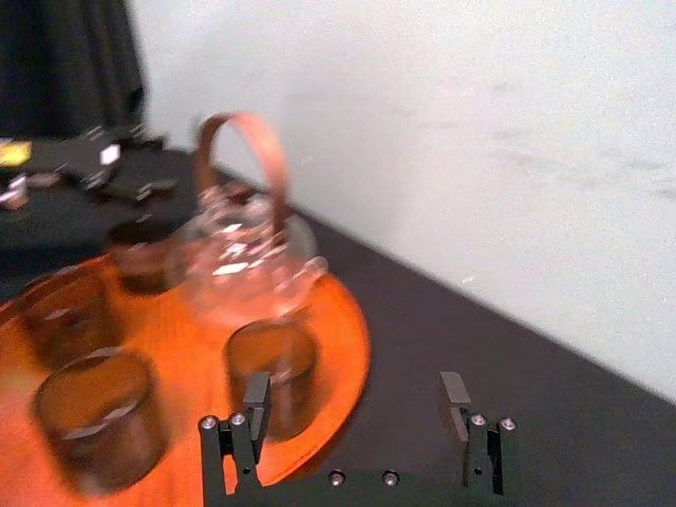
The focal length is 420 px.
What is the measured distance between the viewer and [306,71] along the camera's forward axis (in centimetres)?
56.8

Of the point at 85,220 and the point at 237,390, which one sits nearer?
the point at 237,390

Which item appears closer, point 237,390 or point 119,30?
point 237,390

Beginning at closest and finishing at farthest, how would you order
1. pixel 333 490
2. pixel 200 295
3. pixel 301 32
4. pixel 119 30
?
pixel 333 490, pixel 200 295, pixel 301 32, pixel 119 30

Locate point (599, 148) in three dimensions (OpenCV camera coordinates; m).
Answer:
(0.215, -0.093, 0.343)

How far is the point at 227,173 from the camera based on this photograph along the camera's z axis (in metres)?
0.782

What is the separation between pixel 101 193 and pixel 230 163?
1.407 ft

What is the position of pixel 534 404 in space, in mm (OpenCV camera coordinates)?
(158, 118, 336)

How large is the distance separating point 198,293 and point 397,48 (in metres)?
0.335

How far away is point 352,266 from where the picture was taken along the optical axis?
511mm

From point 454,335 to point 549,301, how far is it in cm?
10.2

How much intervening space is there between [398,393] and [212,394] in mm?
147

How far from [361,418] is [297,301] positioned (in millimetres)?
116

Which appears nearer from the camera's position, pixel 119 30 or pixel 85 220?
pixel 85 220

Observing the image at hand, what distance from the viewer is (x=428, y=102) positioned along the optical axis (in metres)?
0.447

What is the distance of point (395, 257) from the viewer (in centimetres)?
54.5

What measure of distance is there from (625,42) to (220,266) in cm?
36.6

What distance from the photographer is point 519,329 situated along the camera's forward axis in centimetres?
42.2

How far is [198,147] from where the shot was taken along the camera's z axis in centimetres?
39.2

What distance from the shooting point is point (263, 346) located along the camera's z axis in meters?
0.318

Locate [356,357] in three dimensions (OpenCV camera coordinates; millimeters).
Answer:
(14, 86, 365)

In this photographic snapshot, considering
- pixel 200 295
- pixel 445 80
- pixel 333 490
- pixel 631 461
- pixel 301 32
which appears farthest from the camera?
pixel 301 32

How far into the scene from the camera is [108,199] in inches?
15.23
